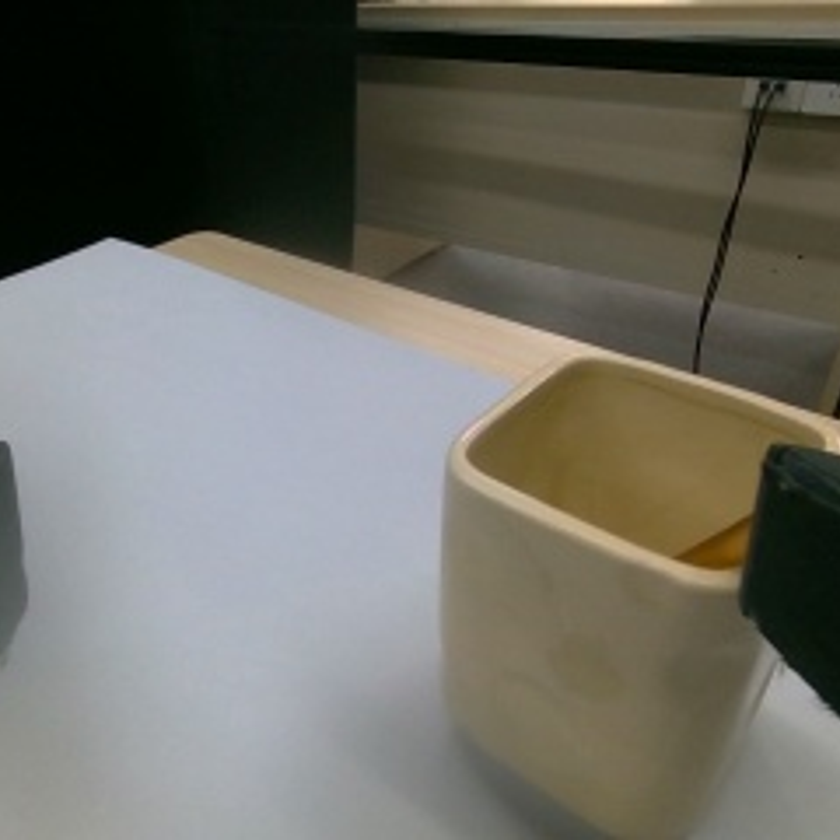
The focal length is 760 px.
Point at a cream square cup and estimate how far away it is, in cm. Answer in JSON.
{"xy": [607, 652], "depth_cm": 17.7}
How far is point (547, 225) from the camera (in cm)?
155.7
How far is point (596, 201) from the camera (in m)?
1.458
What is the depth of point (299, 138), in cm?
133.3
